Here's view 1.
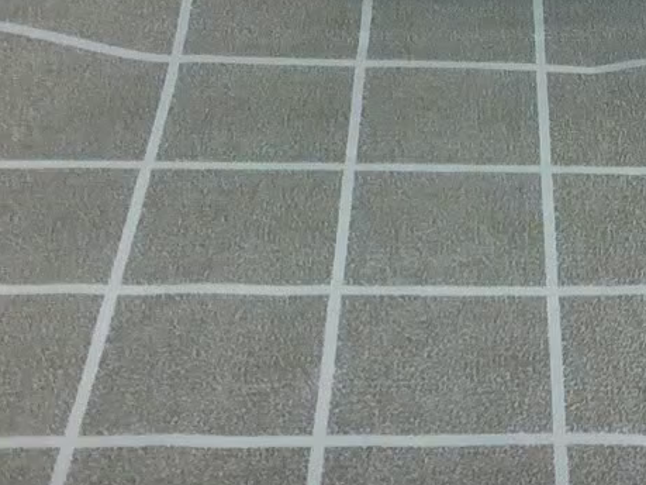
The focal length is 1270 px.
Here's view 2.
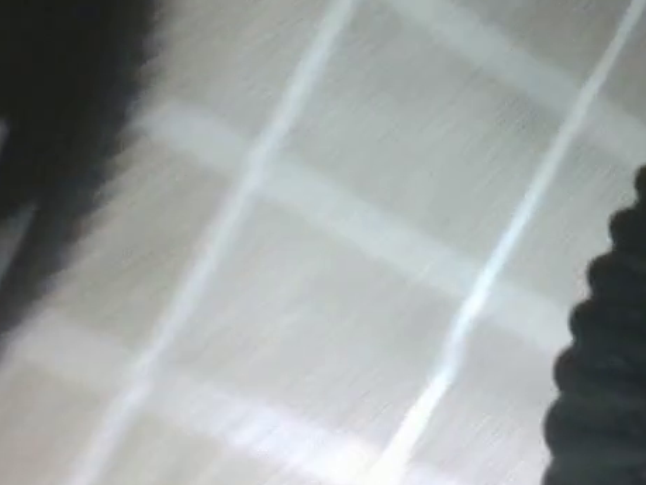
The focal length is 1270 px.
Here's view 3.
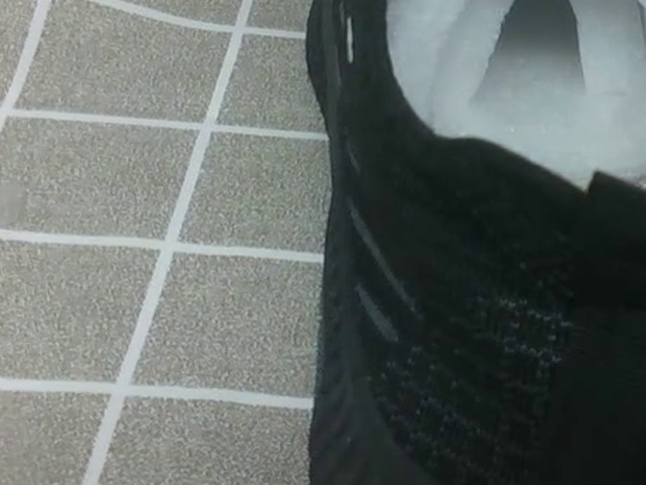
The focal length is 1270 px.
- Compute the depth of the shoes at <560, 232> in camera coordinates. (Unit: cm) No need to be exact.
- Judging by eye, the shoes at <560, 232> are 17 cm from the camera.
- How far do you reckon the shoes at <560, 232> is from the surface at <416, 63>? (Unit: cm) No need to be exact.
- The 3D distance between the shoes at <560, 232> and the surface at <416, 63> comes to 7 cm.
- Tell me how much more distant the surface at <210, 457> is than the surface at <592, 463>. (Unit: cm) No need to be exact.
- The distance from the camera to the surface at <210, 457> exceeds that to the surface at <592, 463> by 6 cm.
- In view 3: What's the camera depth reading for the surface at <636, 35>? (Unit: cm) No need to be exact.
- The distance from the camera to the surface at <636, 35> is 25 cm.
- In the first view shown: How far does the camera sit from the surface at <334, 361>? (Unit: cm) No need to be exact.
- The z-distance from the camera to the surface at <334, 361> is 27 cm.
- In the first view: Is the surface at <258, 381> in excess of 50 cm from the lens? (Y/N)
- N.
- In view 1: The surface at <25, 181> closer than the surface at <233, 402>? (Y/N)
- N.
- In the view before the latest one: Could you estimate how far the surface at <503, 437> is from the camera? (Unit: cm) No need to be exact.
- The camera is separated from the surface at <503, 437> by 23 cm.
